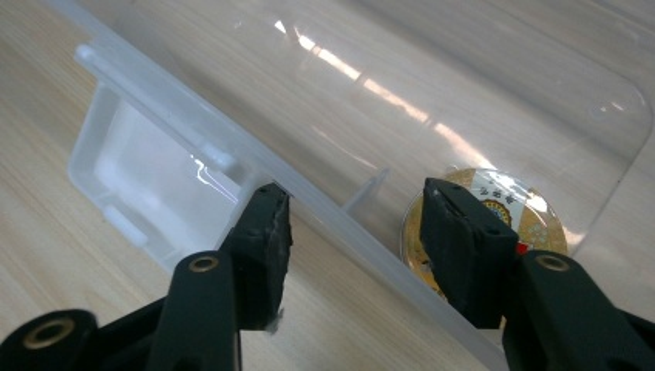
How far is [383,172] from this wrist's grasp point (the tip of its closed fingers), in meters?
0.07

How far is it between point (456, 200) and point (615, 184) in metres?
0.15

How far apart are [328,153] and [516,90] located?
11.4 cm

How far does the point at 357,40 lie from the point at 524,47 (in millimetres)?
99

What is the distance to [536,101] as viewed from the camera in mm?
189

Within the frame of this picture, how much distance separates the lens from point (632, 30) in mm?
198

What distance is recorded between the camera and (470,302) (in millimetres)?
73

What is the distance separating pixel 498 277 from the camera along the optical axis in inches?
2.82

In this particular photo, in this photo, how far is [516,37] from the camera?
0.20 meters

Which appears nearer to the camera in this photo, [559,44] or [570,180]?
[570,180]

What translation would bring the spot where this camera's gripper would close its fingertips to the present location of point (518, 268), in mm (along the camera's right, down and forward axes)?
(31, 11, -43)

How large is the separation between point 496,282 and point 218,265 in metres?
0.06

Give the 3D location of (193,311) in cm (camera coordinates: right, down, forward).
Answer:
(-2.2, 2.1, 5.5)

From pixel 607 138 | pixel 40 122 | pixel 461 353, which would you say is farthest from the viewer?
pixel 40 122

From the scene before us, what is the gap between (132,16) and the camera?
0.22 metres

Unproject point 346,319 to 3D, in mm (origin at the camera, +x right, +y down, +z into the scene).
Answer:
(10, 66, 165)

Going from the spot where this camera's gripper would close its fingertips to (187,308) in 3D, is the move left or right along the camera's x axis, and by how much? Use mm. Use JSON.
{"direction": "left", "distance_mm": 32}

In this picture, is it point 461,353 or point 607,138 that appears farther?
point 607,138

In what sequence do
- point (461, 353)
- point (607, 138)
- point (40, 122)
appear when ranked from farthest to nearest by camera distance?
point (40, 122) → point (607, 138) → point (461, 353)

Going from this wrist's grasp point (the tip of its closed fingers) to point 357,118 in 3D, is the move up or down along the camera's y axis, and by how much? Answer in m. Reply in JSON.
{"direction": "up", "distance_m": 0.045}

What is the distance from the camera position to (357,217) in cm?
17.7

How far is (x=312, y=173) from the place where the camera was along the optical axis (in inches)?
7.28

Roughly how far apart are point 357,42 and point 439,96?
6.0cm

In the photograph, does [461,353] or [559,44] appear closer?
[461,353]

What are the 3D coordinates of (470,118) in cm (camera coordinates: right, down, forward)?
(8.1, -3.8, 18.9)

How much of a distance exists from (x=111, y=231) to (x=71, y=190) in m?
0.04

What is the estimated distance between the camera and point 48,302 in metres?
0.17
